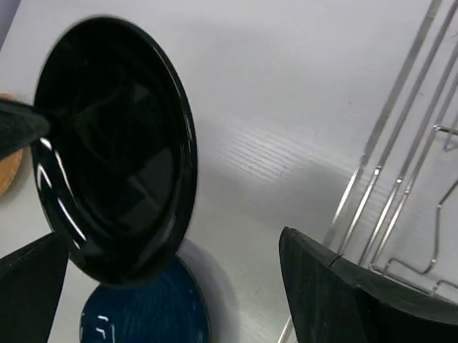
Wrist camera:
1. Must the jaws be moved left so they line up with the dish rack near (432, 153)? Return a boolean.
false
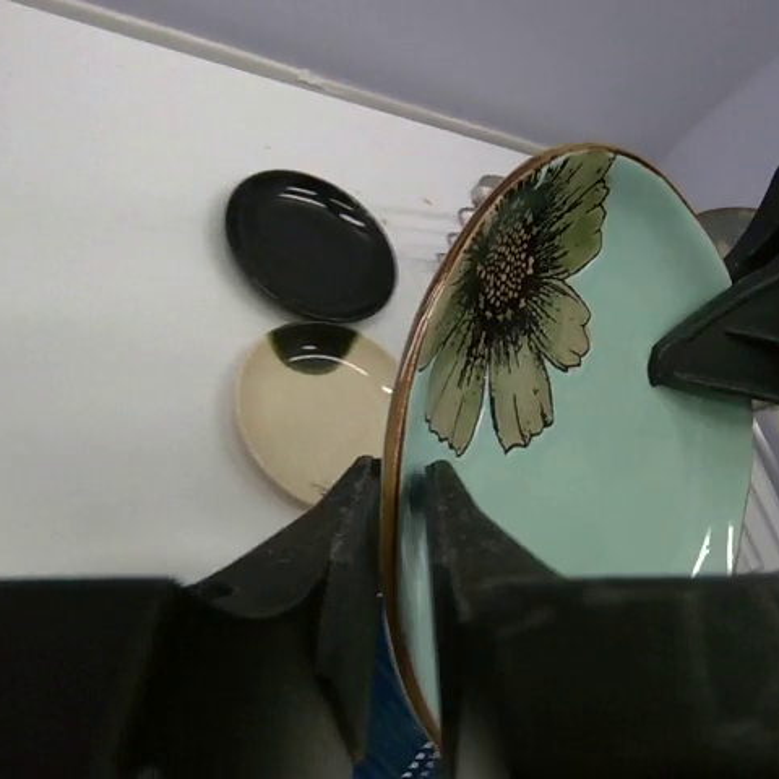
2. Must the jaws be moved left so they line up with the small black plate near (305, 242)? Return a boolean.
true
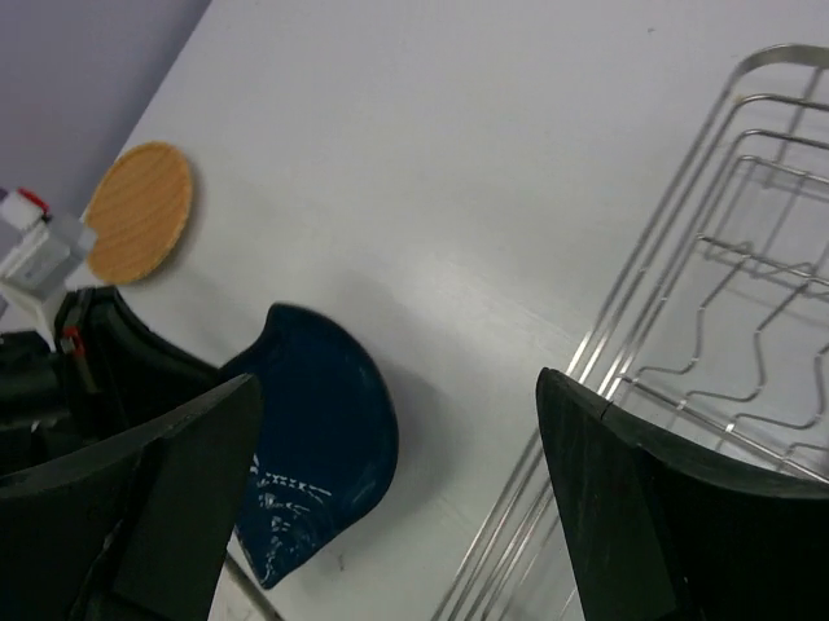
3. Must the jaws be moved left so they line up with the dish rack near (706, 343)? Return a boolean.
false
